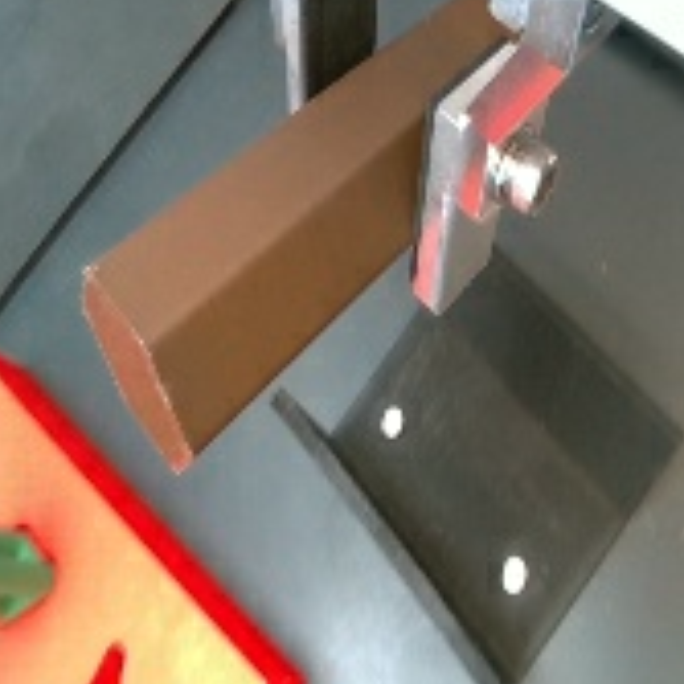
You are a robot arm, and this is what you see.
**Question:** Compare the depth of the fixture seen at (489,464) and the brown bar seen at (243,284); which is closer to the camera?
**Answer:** brown bar

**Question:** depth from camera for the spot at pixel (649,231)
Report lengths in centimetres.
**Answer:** 30.7

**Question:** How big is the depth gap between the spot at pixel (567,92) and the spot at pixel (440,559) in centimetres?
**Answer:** 4.5

